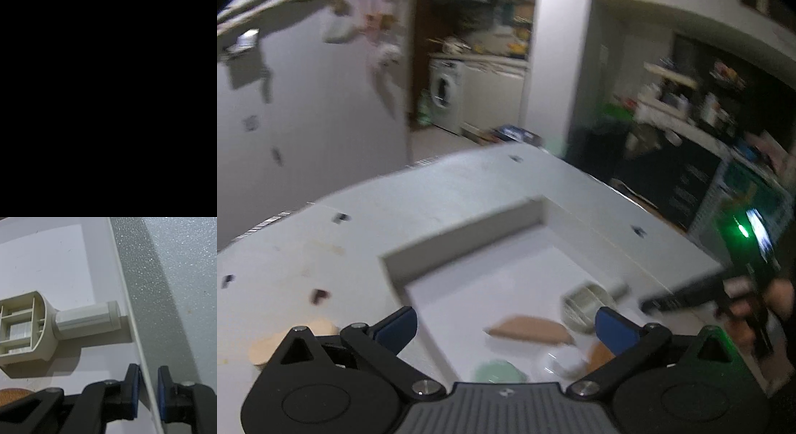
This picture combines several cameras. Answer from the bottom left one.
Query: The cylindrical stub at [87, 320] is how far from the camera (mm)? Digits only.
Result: 172
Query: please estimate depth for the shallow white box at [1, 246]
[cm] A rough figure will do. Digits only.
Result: 25
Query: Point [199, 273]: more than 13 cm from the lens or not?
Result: yep
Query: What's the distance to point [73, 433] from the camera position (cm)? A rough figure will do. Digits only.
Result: 6
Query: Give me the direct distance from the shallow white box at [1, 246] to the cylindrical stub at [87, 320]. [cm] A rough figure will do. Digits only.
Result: 15
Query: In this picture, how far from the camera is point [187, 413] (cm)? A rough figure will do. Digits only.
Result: 9
